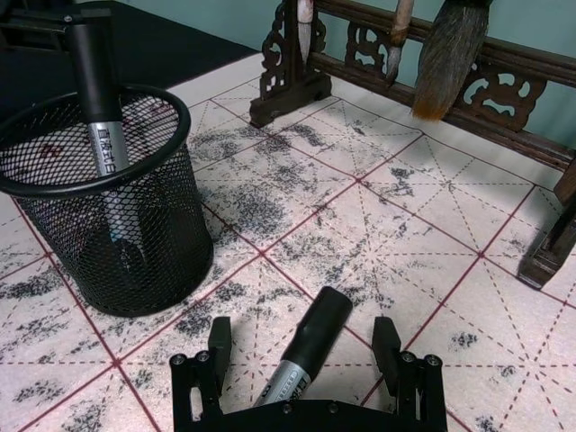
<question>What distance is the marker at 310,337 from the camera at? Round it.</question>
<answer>Around 17 cm.</answer>
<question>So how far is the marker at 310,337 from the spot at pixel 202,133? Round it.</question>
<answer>That's roughly 22 cm.</answer>
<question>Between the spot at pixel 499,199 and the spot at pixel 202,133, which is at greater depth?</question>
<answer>The spot at pixel 202,133, I'd say.</answer>
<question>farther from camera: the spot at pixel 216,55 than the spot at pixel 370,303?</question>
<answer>yes</answer>
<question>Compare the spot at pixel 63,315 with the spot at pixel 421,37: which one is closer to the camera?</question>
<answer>The spot at pixel 63,315.</answer>
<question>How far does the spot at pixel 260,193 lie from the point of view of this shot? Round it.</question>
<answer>Around 27 cm.</answer>
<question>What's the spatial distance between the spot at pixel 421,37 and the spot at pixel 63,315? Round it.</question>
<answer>Looks like 27 cm.</answer>
